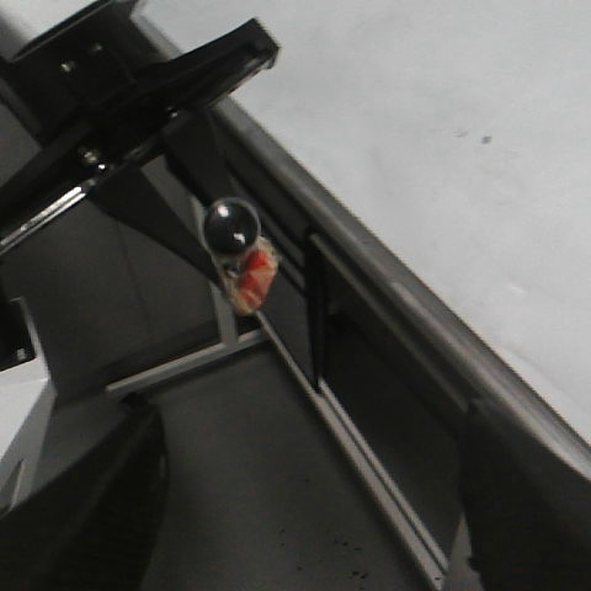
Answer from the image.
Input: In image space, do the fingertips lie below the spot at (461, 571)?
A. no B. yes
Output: A. no
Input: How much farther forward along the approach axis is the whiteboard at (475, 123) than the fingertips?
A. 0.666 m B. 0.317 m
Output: B. 0.317 m
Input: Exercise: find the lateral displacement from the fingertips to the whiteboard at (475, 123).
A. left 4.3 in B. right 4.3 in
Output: B. right 4.3 in
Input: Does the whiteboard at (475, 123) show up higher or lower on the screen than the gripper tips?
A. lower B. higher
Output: B. higher
